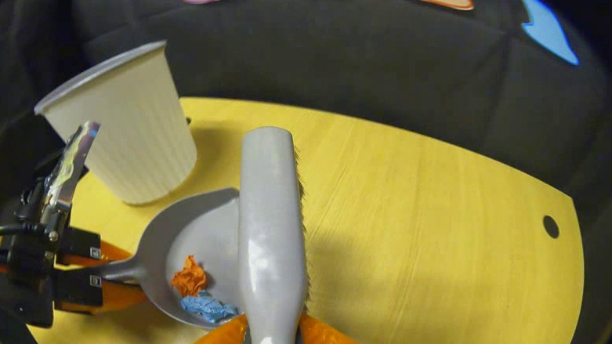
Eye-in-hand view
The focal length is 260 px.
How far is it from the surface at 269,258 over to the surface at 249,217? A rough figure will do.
I get 0.03 m.
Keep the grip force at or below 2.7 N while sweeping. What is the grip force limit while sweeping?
2.7 N
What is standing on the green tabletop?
The tabletop is yellow, not green; a white bin stands on it
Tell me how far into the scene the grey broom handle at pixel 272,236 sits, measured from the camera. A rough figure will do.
Looks like 0.12 m.
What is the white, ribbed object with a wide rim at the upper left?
It looks like a small wastebasket.
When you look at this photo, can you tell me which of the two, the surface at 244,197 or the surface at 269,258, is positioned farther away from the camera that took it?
The surface at 244,197 is farther.
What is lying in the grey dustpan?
Crumpled orange and blue scraps
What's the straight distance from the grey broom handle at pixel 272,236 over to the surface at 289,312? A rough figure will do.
Close to 0.04 m.
